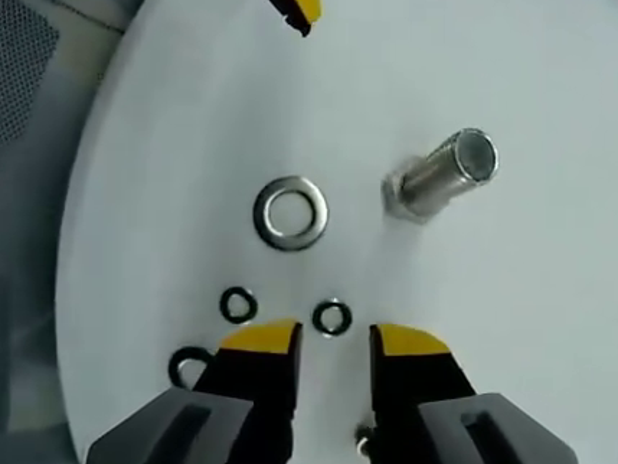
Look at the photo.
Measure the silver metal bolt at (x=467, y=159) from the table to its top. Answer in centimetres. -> 6.6
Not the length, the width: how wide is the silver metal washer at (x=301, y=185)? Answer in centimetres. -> 3.5
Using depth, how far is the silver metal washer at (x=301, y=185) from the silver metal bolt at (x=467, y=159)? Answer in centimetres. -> 8.2
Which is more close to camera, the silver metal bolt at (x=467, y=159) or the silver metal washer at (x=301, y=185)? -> silver metal bolt
